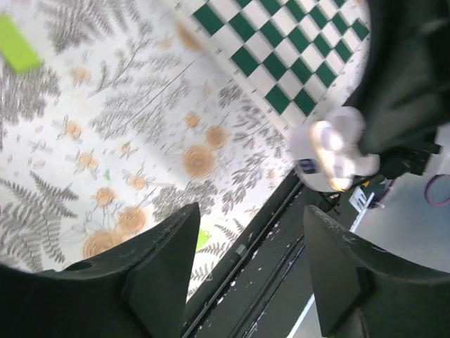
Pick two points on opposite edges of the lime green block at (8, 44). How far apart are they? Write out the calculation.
Actual size ≈ 2.6 cm
Endpoints: (0, 51), (21, 35)
Size in pixels = √((21 − 0)² + (51 − 35)²) = 26 px
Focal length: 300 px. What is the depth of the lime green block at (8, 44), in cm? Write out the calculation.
Distance from the camera = focal length × actual size / size in pixels = 300 × 2.6 / 26 = 30.0 cm
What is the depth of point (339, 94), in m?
0.536
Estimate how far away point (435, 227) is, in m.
0.643
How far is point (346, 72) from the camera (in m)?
0.551
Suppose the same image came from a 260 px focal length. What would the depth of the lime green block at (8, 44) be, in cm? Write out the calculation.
Distance from the camera = focal length × actual size / size in pixels = 260 × 2.6 / 26 = 26.0 cm
